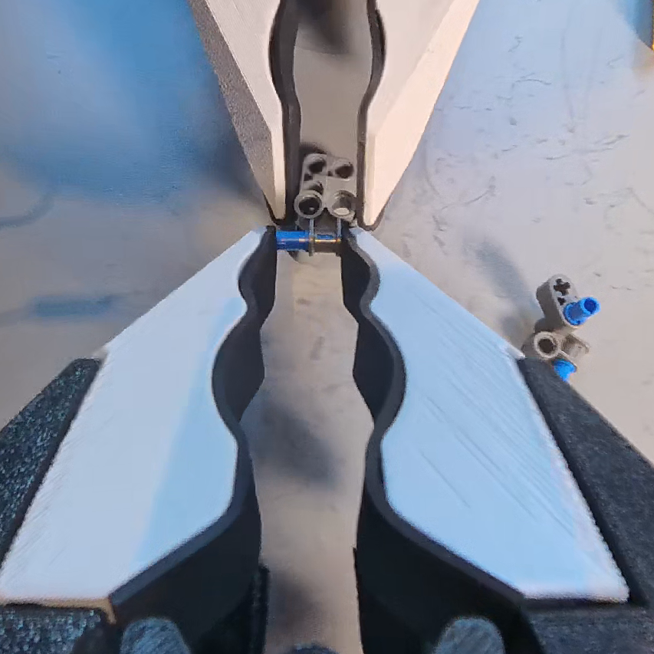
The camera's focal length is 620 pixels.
Question: What's the z-distance of the connector at x=326, y=197 from the camera (cm)? Round it. Answer in JSON.
Answer: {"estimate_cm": 17}

Question: What's the z-distance of the spot at pixel x=215, y=136 from the camera (cm)? Round it. Answer in JSON.
Answer: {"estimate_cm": 18}

Question: What's the z-distance of the spot at pixel x=458, y=444 from the camera (cm)? Round it. Answer in JSON.
Answer: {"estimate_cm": 8}

Question: What's the z-distance of the spot at pixel x=522, y=376 from the camera (cm)? Round it. Answer in JSON.
Answer: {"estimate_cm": 9}

Question: What's the z-distance of the spot at pixel x=461, y=279 from the camera (cm)? Round it. Answer in JSON.
Answer: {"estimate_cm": 18}

Question: What's the z-distance of the spot at pixel x=620, y=169 from the camera (cm)? Round it. Answer in JSON.
Answer: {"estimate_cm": 20}

Question: Need depth of the spot at pixel x=508, y=96 from the camera. I need it in cm. Round it. Answer in JSON.
Answer: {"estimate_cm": 20}

Question: Let me know whether the spot at pixel x=503, y=212 is farther from the camera than 26 centimetres. Answer in JSON.
Answer: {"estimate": false}

